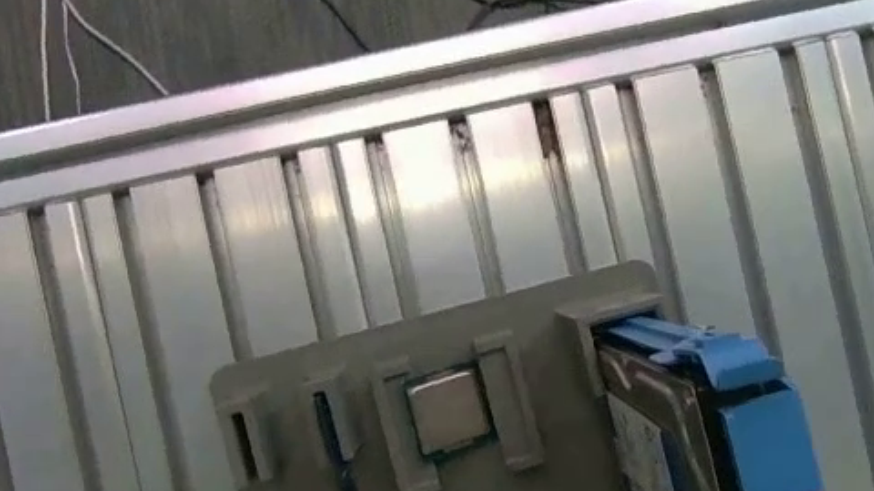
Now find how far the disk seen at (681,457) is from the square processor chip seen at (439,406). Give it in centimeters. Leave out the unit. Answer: 13.2
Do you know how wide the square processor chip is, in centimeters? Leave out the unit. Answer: 3.2
